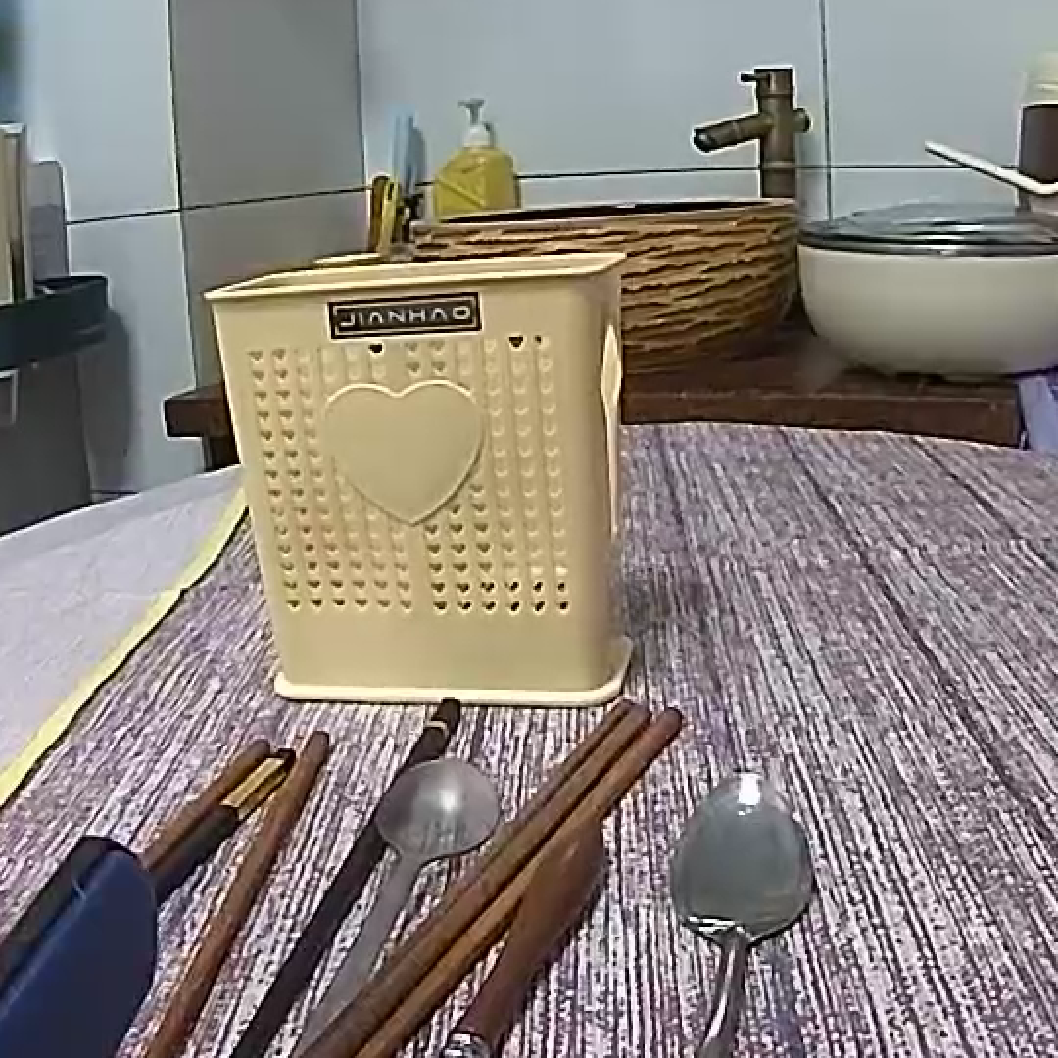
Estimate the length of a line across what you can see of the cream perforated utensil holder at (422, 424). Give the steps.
Actual size ~ 13.4 cm
Edges: (246, 487), (616, 478)
Size in the image = sqrt((616 - 246)**2 + (487 - 478)**2) = 370 px
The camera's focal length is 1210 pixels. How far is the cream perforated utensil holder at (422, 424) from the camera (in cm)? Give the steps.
Distance from the camera = focal length * actual size / size in the image = 1210 * 13.4 / 370 = 43.8 cm
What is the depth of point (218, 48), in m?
1.170
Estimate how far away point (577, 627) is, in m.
0.422
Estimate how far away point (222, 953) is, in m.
0.283
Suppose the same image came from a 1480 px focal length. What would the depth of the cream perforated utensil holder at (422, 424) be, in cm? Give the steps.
Distance from the camera = focal length * actual size / size in the image = 1480 * 13.4 / 370 = 53.6 cm
